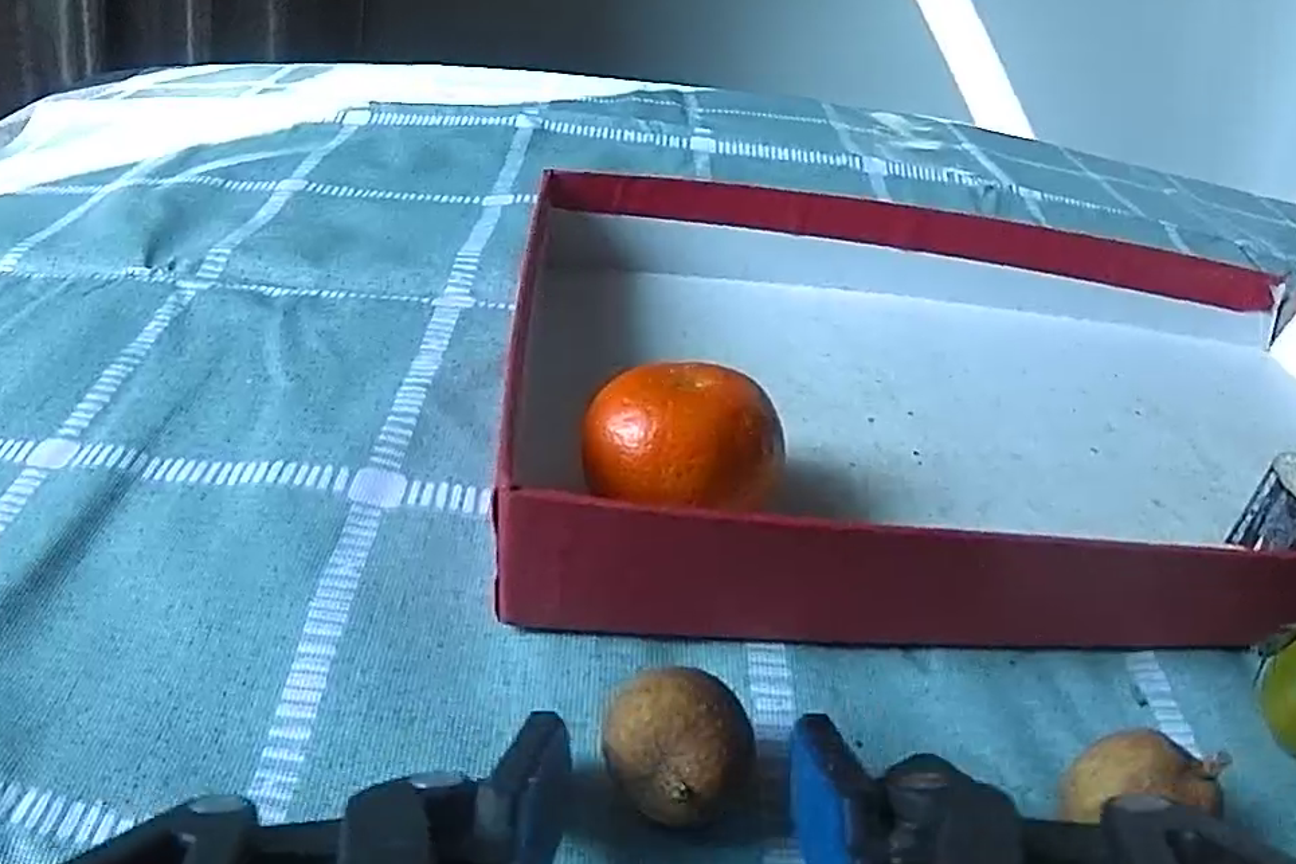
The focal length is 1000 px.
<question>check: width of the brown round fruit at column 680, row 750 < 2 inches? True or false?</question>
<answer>true</answer>
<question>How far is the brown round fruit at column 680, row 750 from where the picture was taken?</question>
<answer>5.9 inches</answer>
